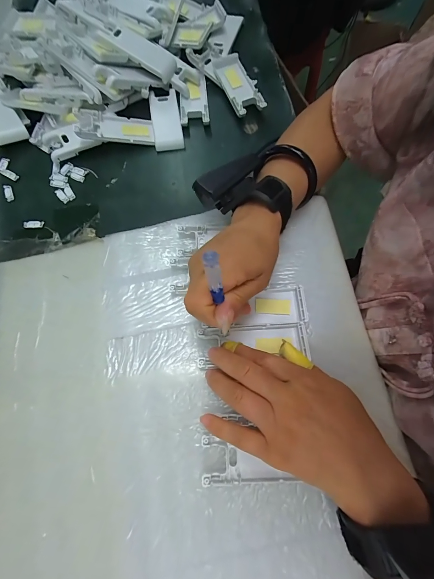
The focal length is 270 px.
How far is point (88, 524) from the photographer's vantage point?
23.1 centimetres

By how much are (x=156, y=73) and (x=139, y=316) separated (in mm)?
323

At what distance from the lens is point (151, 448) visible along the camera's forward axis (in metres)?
0.248

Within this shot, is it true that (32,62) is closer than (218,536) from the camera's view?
No

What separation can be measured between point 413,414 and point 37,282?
38.8 centimetres

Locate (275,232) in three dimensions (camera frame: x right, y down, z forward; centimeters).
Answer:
(5.3, -5.2, 25.1)

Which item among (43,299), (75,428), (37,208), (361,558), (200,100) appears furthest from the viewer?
(200,100)

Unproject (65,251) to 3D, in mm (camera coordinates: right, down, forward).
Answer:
(-172, -43, 312)

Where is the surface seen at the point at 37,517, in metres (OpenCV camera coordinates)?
(-0.152, 0.192, 0.233)

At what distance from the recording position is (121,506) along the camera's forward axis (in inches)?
9.23

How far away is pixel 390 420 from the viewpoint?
0.873 feet

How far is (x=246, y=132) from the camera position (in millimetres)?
378

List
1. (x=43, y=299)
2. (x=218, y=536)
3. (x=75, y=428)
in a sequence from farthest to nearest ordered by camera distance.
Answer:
1. (x=43, y=299)
2. (x=75, y=428)
3. (x=218, y=536)

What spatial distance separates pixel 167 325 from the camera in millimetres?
284

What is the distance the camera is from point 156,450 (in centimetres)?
24.7

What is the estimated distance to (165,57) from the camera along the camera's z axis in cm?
37.9

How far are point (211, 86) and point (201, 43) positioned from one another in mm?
51

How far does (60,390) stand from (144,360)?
0.082 metres

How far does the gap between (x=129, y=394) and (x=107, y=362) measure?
3.8cm

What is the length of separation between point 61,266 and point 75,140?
16.8cm

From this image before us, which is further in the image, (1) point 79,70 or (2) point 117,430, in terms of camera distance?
(1) point 79,70

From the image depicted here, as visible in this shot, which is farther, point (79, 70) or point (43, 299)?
point (79, 70)

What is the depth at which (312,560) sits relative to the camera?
0.221 meters
